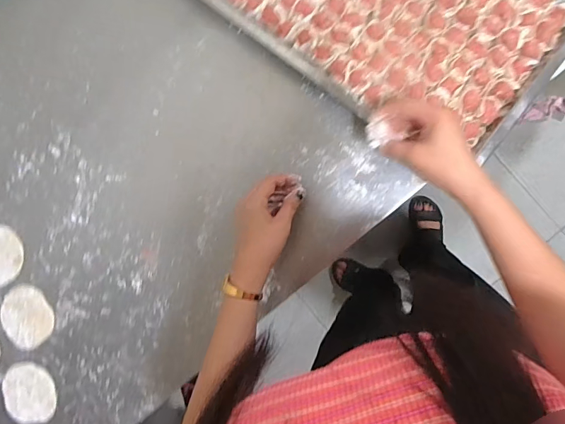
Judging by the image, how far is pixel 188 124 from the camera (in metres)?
0.569

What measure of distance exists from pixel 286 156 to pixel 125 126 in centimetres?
23.3

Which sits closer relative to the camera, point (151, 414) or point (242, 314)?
point (242, 314)

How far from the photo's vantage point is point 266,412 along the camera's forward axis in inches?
10.46

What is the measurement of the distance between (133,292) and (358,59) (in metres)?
0.448

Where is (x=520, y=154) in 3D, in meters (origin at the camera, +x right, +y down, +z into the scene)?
(0.765, -0.184, 1.219)

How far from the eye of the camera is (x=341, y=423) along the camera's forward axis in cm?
23.7

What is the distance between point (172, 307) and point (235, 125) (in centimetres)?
27.1

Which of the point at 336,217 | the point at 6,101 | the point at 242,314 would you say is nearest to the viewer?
the point at 242,314

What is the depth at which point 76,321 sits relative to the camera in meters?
0.606

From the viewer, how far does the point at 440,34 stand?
0.480 metres

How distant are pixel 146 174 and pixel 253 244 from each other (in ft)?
0.705

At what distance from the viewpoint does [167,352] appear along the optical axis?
58.3 centimetres

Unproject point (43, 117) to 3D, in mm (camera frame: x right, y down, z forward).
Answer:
(-345, -137, 605)

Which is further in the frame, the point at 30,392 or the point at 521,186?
the point at 521,186

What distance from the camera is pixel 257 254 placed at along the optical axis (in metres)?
0.466

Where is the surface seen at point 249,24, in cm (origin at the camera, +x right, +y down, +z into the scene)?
(-4.1, -24.4, 51.9)

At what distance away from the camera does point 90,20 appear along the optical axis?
0.579 meters

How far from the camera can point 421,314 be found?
48.35 inches

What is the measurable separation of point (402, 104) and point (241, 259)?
25.0 cm

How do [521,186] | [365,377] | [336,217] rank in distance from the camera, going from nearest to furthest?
[365,377] < [336,217] < [521,186]

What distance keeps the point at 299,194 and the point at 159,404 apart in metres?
0.367
